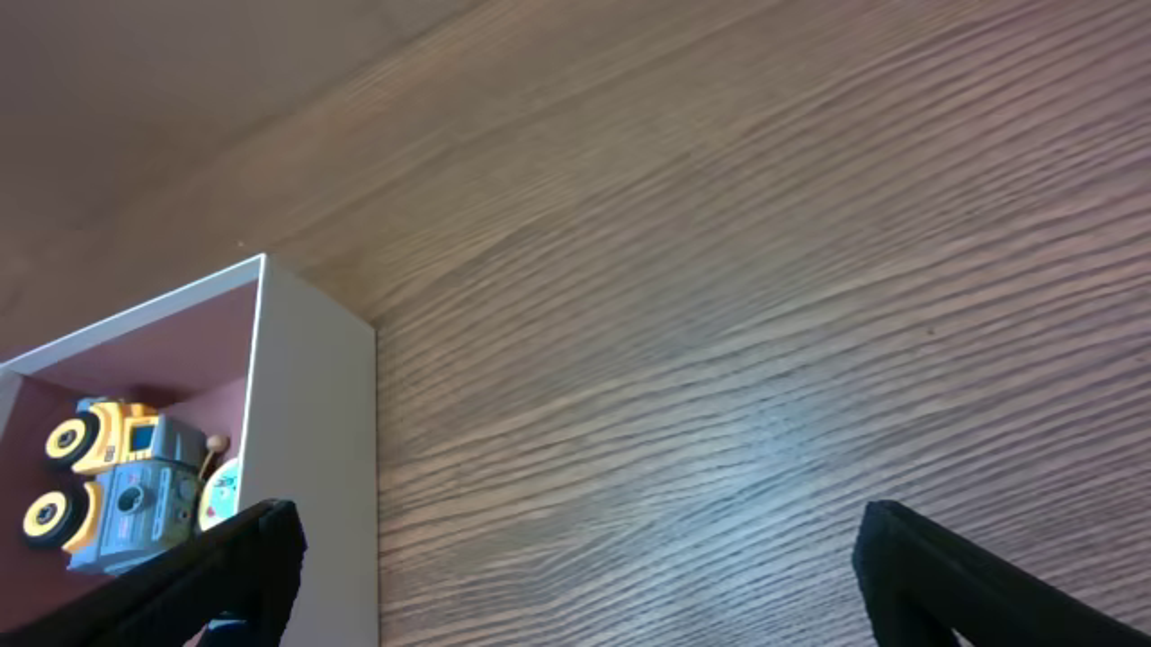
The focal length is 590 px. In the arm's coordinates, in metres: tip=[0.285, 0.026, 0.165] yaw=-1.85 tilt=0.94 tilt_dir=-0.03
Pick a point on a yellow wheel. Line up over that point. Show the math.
Yellow wheel: at (74, 437)
Spot straight below the gripper: (708, 586)
Gap right in the image ≈ -0.343 m
Gap up in the image ≈ 0.078 m
Image right, in the arm's axes = (cos(yaw), sin(yaw)) = (cos(-1.85), sin(-1.85)) = (-0.276, -0.961)
Image up, in the arm's axes = (-sin(yaw), cos(yaw)) = (0.961, -0.276)
Move = gap right · image right + gap up · image up = -0.343 · (-0.276, -0.961) + 0.078 · (0.961, -0.276) = (0.170, 0.308) m
Target = tip + move = (0.285, 0.026) + (0.170, 0.308) = (0.455, 0.334) m
Length of the move = √(0.170² + 0.308²) = 0.352 m
Lined up to begin with (within 0.02 m)? 0.352 ≥ 0.02, so no
